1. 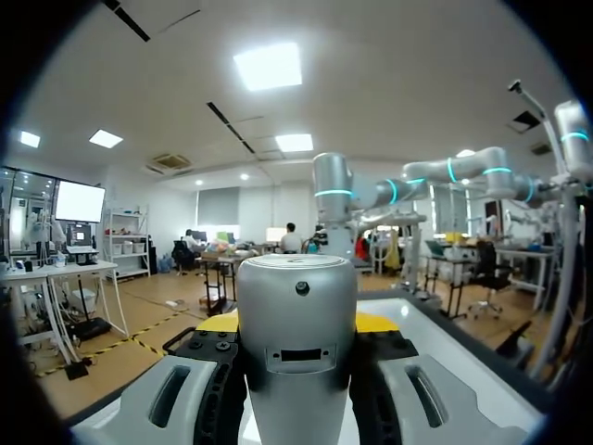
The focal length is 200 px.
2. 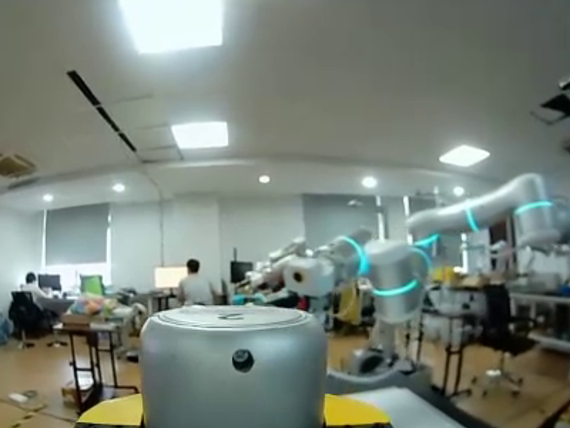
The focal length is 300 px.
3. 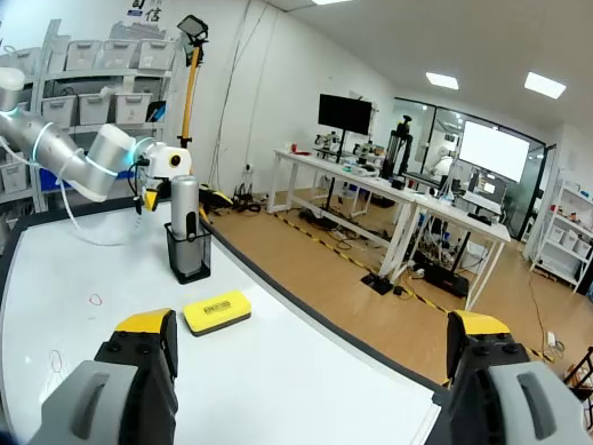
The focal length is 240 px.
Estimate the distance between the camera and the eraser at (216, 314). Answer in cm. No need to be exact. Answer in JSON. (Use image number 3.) {"answer_cm": 34}
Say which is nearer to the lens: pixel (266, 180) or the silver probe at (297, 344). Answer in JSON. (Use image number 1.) {"answer": "silver probe at (297, 344)"}
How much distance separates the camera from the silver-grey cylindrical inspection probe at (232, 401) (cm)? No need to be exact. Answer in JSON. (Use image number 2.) {"answer_cm": 6}
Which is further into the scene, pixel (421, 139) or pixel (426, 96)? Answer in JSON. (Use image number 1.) {"answer": "pixel (421, 139)"}
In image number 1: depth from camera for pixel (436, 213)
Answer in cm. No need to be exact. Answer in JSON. {"answer_cm": 423}
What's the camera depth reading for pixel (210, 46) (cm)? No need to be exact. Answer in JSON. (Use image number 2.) {"answer_cm": 190}
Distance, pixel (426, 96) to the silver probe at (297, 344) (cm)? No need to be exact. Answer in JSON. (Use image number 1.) {"answer_cm": 278}
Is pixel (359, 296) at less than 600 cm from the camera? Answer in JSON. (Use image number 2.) {"answer": true}
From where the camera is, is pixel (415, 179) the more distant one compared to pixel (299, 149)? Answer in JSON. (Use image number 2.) {"answer": true}
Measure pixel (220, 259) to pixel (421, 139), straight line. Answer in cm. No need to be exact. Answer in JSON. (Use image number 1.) {"answer_cm": 365}
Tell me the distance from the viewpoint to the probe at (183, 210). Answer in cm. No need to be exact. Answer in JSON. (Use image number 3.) {"answer_cm": 39}
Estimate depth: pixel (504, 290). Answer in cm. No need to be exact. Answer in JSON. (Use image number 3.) {"answer_cm": 184}
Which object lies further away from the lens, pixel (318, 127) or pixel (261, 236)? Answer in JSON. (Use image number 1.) {"answer": "pixel (261, 236)"}
